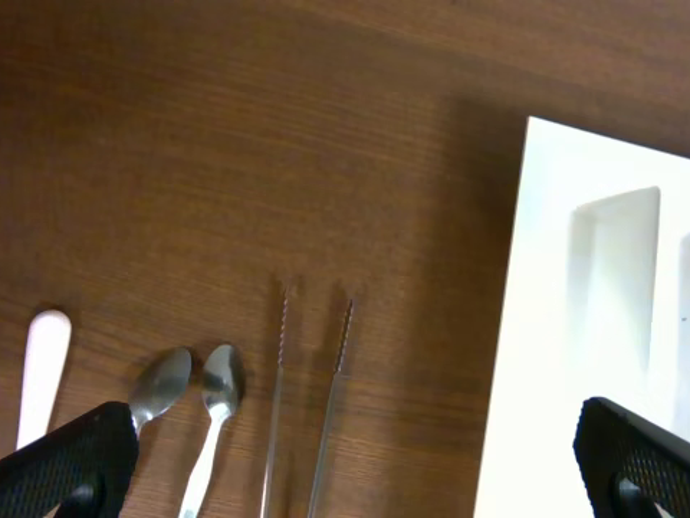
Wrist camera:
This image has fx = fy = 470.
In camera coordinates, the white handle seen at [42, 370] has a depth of 27 cm.
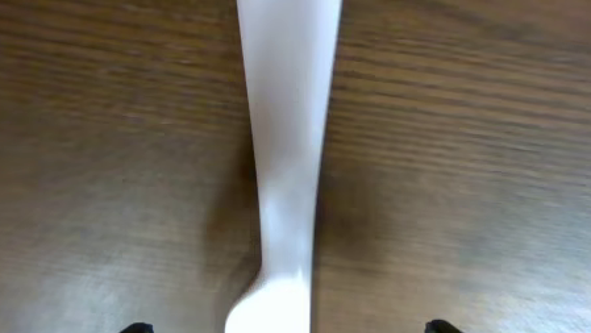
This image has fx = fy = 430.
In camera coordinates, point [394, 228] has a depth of 10 cm.
